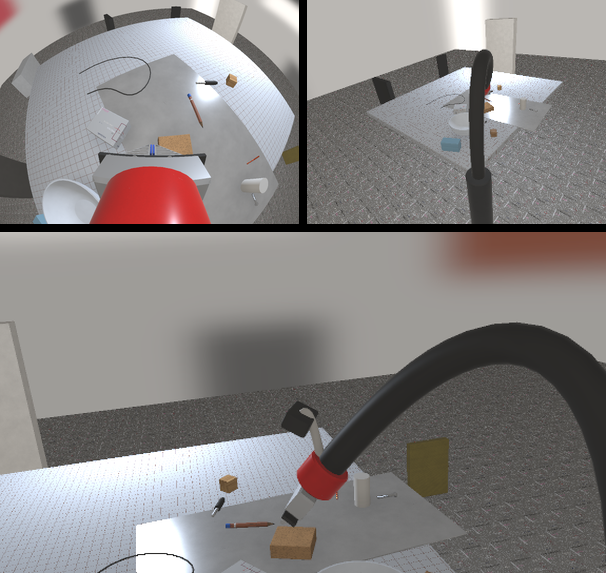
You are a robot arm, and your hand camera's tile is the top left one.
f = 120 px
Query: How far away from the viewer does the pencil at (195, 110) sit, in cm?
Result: 26.5
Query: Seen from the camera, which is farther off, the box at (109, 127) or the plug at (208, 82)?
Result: plug
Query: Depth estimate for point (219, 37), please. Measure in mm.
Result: 490
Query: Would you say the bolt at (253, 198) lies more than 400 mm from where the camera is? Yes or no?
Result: no
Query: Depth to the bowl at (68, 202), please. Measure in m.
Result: 0.165
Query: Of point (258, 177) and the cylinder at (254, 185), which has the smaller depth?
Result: cylinder at (254, 185)
